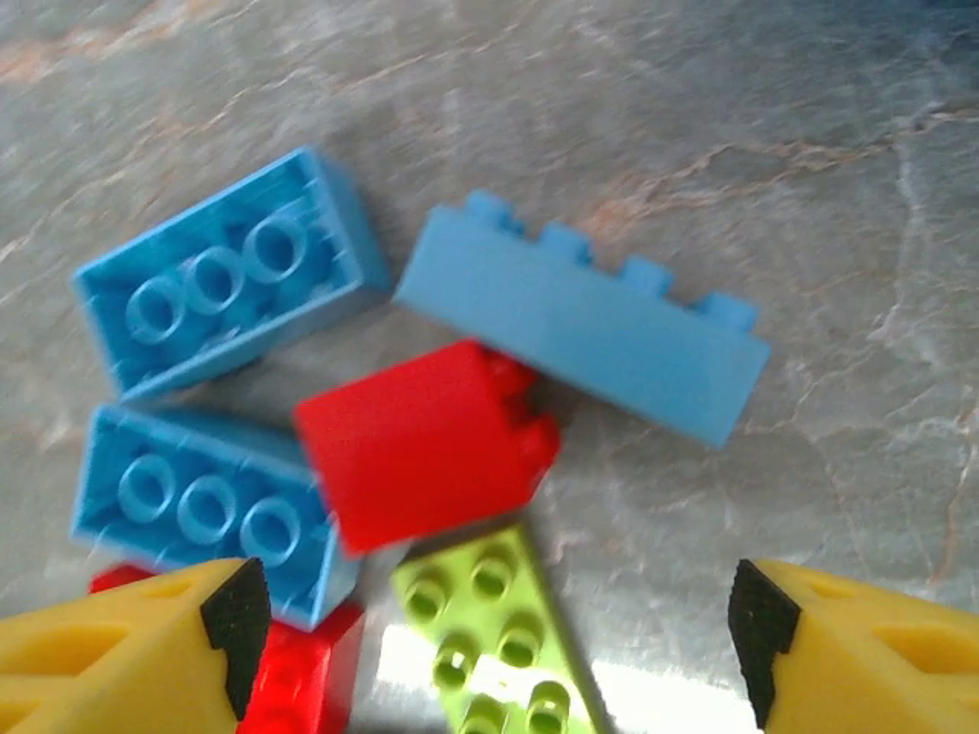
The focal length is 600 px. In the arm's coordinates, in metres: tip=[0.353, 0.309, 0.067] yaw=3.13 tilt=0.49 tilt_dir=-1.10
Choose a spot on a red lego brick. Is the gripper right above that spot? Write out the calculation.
Red lego brick: pixel (426, 447)
Spot straight below the gripper: (545, 510)
Gap right in the image ≈ -0.017 m
Gap up in the image ≈ 0.019 m
Image right, in the arm's axes = (cos(yaw), sin(yaw)) = (cos(3.13), sin(3.13)) = (-1.000, 0.012)
Image up, in the arm's axes = (-sin(yaw), cos(yaw)) = (-0.012, -1.000)
Move = gap right · image right + gap up · image up = -0.017 · (-1.000, 0.012) + 0.019 · (-0.012, -1.000) = (0.017, -0.019) m
Goal = tip + move = (0.353, 0.309) + (0.017, -0.019) = (0.370, 0.290) m
Length of the move = √(0.017² + (-0.019)²) = 0.025 m
Lined up (within 0.02 m)? 0.025 ≥ 0.02, so no
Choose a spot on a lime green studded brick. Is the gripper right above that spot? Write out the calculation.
Lime green studded brick: pixel (508, 676)
Spot straight below the gripper: (545, 510)
Gap right in the image ≈ -0.007 m
Gap up in the image ≈ -0.035 m
Image right, in the arm's axes = (cos(yaw), sin(yaw)) = (cos(3.13), sin(3.13)) = (-1.000, 0.012)
Image up, in the arm's axes = (-sin(yaw), cos(yaw)) = (-0.012, -1.000)
Move = gap right · image right + gap up · image up = -0.007 · (-1.000, 0.012) + (-0.035) · (-0.012, -1.000) = (0.007, 0.035) m
Goal = tip + move = (0.353, 0.309) + (0.007, 0.035) = (0.360, 0.344) m
Length of the move = √(0.007² + 0.035²) = 0.036 m
Lined up (within 0.02 m)? 0.036 ≥ 0.02, so no
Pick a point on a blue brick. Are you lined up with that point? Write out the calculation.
Blue brick: pixel (678, 366)
Spot straight below the gripper: (545, 510)
Gap right in the image ≈ 0.028 m
Gap up in the image ≈ 0.034 m
Image right, in the arm's axes = (cos(yaw), sin(yaw)) = (cos(3.13), sin(3.13)) = (-1.000, 0.012)
Image up, in the arm's axes = (-sin(yaw), cos(yaw)) = (-0.012, -1.000)
Move = gap right · image right + gap up · image up = 0.028 · (-1.000, 0.012) + 0.034 · (-0.012, -1.000) = (-0.028, -0.034) m
Goal = tip + move = (0.353, 0.309) + (-0.028, -0.034) = (0.325, 0.275) m
Length of the move = √((-0.028)² + (-0.034)²) = 0.044 m
Lined up (within 0.02 m)? 0.044 ≥ 0.02, so no
